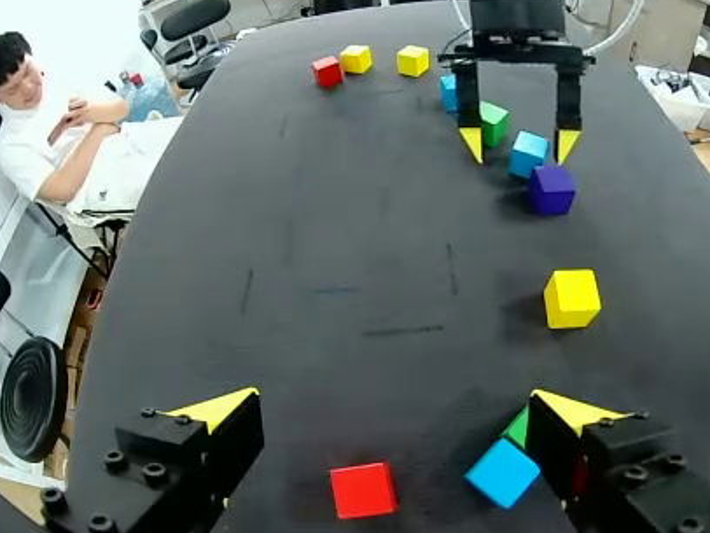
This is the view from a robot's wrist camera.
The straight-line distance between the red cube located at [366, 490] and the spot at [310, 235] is 20.9 cm.
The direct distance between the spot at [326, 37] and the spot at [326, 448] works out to 61.9 cm.
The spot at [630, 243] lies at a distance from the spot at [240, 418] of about 31.2 cm.
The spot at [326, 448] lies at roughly 21.9 cm from the camera.
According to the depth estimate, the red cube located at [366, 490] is 17.5 cm from the camera.
